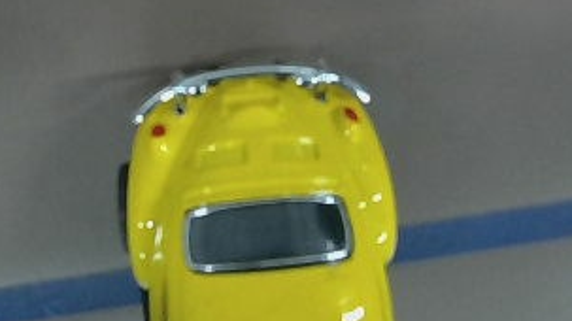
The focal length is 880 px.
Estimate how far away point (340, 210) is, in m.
0.14
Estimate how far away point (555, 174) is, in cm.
18.9
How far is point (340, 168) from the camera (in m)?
0.14
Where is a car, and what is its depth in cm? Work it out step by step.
Pixel: (261, 210)
Opposite edges: (145, 320), (391, 314)
Apparent size = √((391 − 145)² + (320 − 314)²) = 246 px
Real size ≈ 4.0 cm
Depth = focal length × real size ÷ apparent size = 880 × 4.0 ÷ 246 = 14.3 cm
